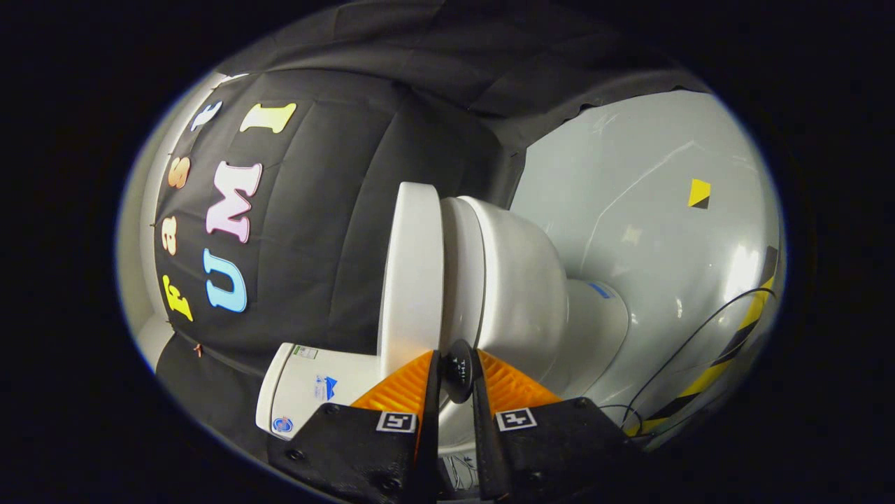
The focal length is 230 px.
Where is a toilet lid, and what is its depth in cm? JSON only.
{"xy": [414, 261], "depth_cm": 12.8}
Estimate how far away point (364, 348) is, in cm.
84.5
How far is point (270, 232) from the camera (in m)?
0.630
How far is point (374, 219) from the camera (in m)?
0.716
